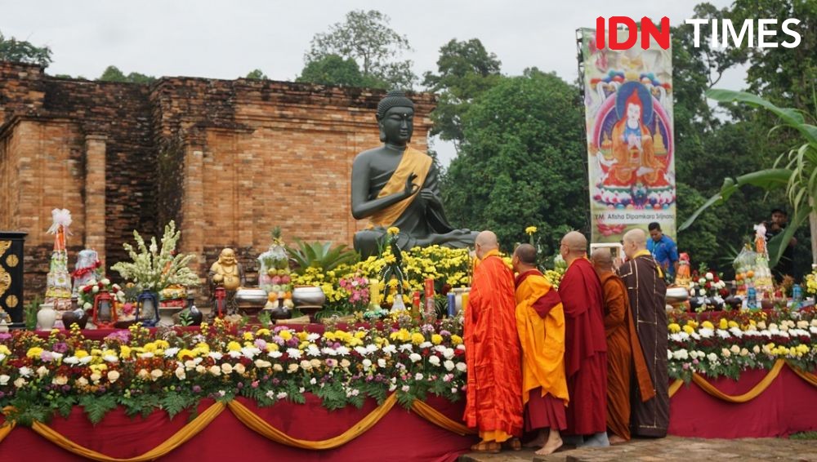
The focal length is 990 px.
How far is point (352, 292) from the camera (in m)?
8.281
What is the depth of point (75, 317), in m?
6.906
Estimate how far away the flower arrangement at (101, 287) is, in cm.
764.1
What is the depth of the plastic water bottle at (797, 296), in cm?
1009.4
